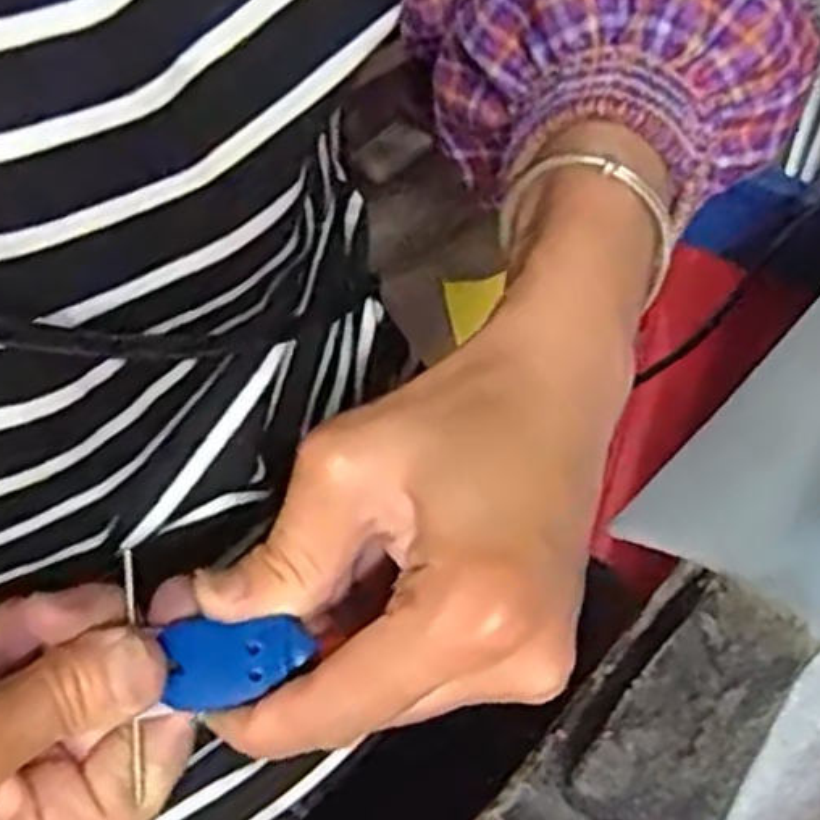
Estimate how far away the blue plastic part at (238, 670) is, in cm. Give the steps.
Edges: (166, 660), (318, 650)
True size ≈ 3.7 cm
Size in pixels = √((318 − 166)² + (660 − 650)²) = 152 px
Focal length ≈ 1100 px
Depth = focal length × true size / size in pixels = 1100 × 3.7 / 152 = 26.8 cm
